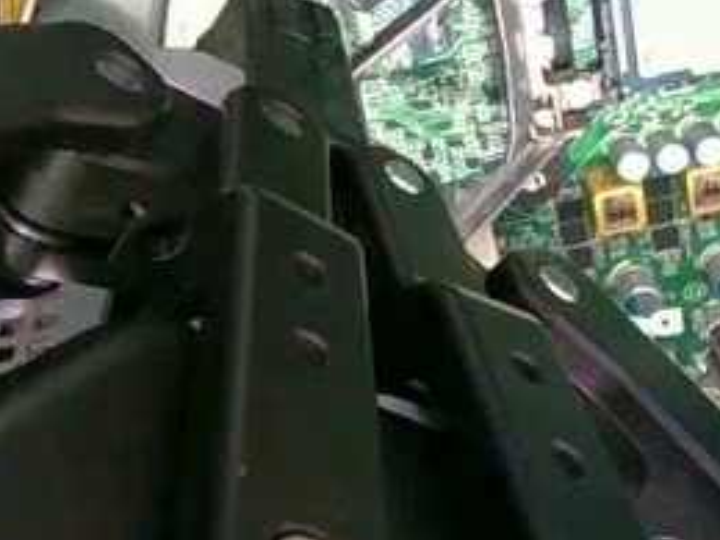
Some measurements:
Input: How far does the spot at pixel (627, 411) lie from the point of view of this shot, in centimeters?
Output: About 11.5 centimeters from the camera.
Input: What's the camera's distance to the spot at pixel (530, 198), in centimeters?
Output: It's about 23.7 centimeters away.
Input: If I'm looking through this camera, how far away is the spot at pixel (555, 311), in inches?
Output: It's 4.8 inches away.
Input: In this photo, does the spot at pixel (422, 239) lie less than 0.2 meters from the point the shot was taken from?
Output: Yes.
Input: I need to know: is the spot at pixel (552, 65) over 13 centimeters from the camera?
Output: Yes.
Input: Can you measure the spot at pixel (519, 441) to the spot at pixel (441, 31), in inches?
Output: It comes to 5.3 inches.
